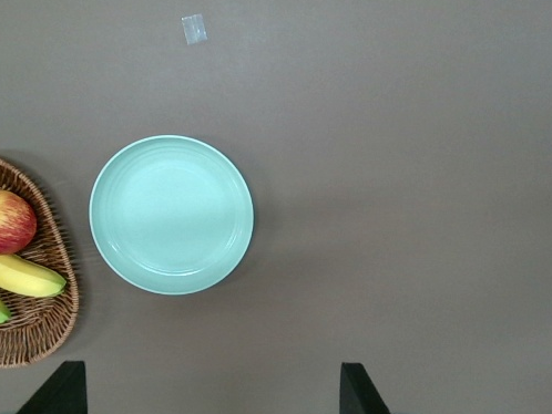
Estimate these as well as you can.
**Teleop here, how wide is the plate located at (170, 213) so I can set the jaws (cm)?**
around 19.7 centimeters

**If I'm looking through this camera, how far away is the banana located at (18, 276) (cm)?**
around 50.6 centimeters

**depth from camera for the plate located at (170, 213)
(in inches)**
around 21.1 inches

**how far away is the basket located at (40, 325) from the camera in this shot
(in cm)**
around 55.7 centimeters

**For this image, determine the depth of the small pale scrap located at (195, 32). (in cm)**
around 49.8 centimeters

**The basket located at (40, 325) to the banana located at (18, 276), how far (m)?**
around 0.089 meters

